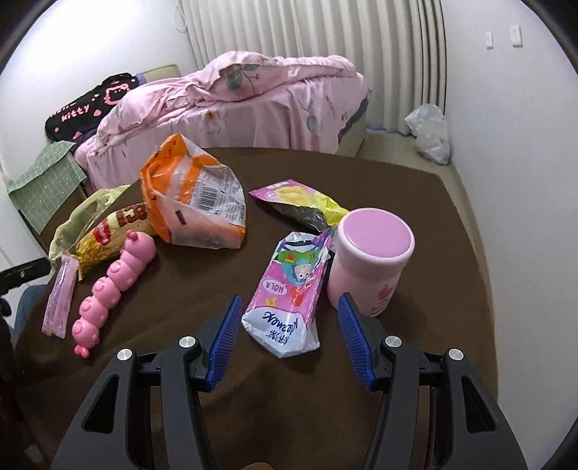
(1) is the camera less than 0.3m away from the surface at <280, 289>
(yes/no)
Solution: yes
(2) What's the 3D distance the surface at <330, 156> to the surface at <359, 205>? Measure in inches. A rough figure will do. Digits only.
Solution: 5
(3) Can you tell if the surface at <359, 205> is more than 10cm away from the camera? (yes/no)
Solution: yes
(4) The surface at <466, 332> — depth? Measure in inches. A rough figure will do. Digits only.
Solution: 5
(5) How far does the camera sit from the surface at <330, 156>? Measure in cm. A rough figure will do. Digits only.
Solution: 35
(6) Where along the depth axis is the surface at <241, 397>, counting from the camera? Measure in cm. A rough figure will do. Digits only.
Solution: 12
